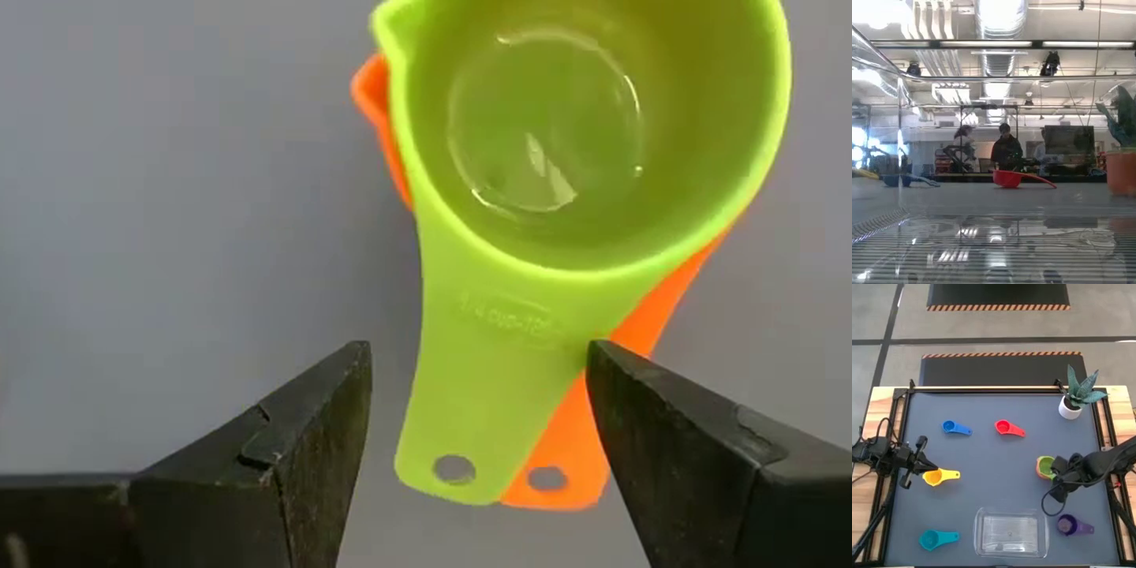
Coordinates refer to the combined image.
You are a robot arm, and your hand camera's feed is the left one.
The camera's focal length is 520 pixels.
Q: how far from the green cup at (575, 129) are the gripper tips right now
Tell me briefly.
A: Something like 7.2 centimetres.
